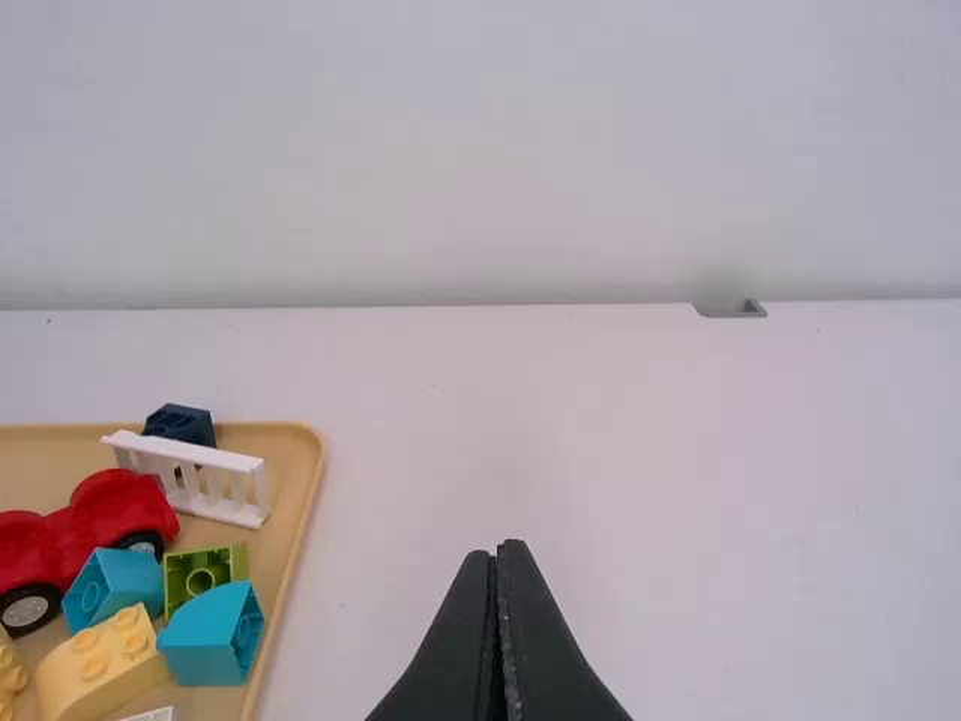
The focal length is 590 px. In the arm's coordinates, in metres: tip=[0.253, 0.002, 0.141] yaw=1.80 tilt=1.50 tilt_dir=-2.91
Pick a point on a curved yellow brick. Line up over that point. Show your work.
Curved yellow brick: at (101, 661)
Where the gripper would land: below the picture
Gap right in the picture ≈ -0.169 m
Gap up in the picture ≈ 0.087 m
Picture right, in the arm's axes = (cos(yaw), sin(yaw)) = (cos(1.80), sin(1.80)) = (-0.227, 0.974)
Picture up, in the arm's axes = (-sin(yaw), cos(yaw)) = (-0.974, -0.227)
Move = gap right · picture right + gap up · picture up = -0.169 · (-0.227, 0.974) + 0.087 · (-0.974, -0.227) = (-0.046, -0.184) m
Target = tip + move = (0.253, 0.002) + (-0.046, -0.184) = (0.207, -0.182) m
Length of the move = √((-0.046)² + (-0.184)²) = 0.190 m
Lined up before the move (within 0.02 m)? 0.190 ≥ 0.02, so no
